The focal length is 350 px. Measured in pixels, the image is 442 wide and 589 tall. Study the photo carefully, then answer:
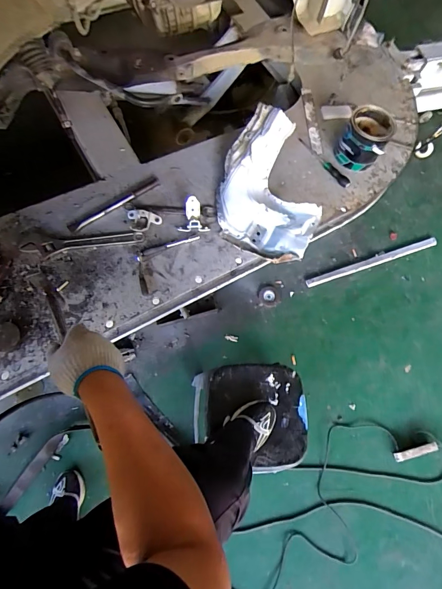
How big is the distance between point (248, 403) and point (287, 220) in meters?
0.579

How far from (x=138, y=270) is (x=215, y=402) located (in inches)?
17.77

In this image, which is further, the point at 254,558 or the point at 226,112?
the point at 226,112

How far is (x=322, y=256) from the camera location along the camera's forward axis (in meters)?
1.735

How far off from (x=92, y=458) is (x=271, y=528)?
2.339 ft

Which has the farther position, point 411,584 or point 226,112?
point 226,112

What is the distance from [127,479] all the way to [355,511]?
1.263 m

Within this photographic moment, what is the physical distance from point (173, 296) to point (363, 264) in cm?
109.3

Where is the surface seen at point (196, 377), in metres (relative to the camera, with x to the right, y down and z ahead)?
(-0.104, 0.347, 1.448)

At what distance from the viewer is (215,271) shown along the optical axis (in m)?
1.101

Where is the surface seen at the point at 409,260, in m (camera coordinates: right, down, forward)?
(0.958, -0.173, 1.773)

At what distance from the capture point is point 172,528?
368 millimetres

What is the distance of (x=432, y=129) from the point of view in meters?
1.976

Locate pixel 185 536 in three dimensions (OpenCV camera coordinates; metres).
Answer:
(-0.037, 0.252, 0.362)

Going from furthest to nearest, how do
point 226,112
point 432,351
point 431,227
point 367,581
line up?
1. point 226,112
2. point 431,227
3. point 432,351
4. point 367,581

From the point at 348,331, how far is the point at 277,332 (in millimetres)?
332

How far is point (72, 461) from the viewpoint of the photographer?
131.0cm

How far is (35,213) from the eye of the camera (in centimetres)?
110.1

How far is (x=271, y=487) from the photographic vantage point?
134.7 centimetres

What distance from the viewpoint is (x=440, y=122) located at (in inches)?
75.80

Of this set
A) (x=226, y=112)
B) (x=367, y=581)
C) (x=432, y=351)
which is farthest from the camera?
(x=226, y=112)

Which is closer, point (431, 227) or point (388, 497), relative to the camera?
point (388, 497)

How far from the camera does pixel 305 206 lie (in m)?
1.106
